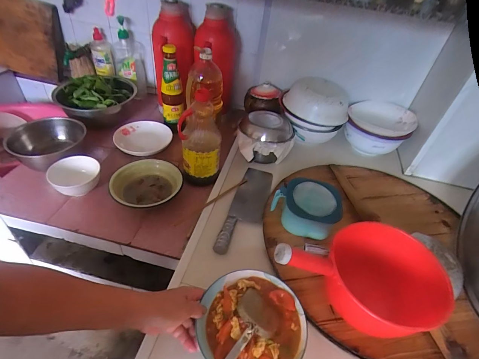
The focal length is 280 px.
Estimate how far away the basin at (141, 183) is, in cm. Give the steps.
Edge pixels: (108, 183), (183, 183)
True size ≈ 19.1 cm
Apparent size = 183 − 108 = 75 px
Depth = focal length × true size ÷ apparent size = 280 × 19.1 ÷ 75 = 71.3 cm
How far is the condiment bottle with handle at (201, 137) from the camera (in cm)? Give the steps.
Edge pixels: (196, 90), (210, 184)
True size ≈ 24.4 cm
Apparent size = √((210 − 196)² + (184 − 90)²) = 95 px
Depth = focal length × true size ÷ apparent size = 280 × 24.4 ÷ 95 = 71.9 cm
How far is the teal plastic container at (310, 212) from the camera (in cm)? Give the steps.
Edge pixels: (270, 208), (342, 208)
True size ≈ 16.7 cm
Apparent size = 342 − 270 = 72 px
Depth = focal length × true size ÷ apparent size = 280 × 16.7 ÷ 72 = 64.9 cm
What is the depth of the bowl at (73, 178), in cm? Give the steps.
Edge pixels: (45, 176), (99, 176)
True size ≈ 13.6 cm
Apparent size = 99 − 45 = 54 px
Depth = focal length × true size ÷ apparent size = 280 × 13.6 ÷ 54 = 70.5 cm
